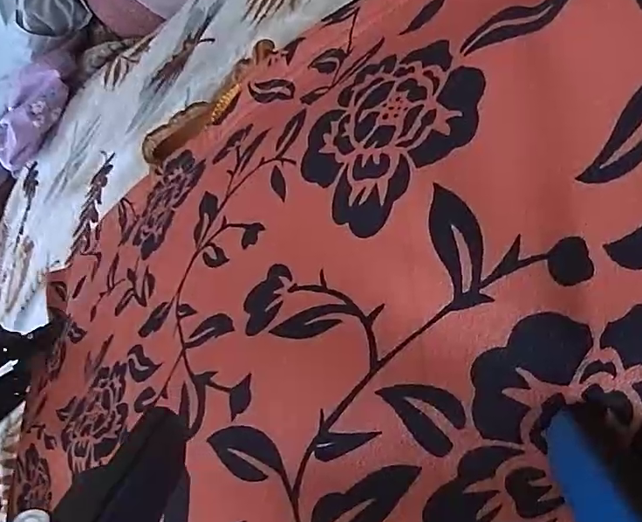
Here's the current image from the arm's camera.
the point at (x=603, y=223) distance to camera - 0.103 meters
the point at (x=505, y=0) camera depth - 0.150 meters
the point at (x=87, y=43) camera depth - 0.720 meters
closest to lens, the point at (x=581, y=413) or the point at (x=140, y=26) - the point at (x=581, y=413)
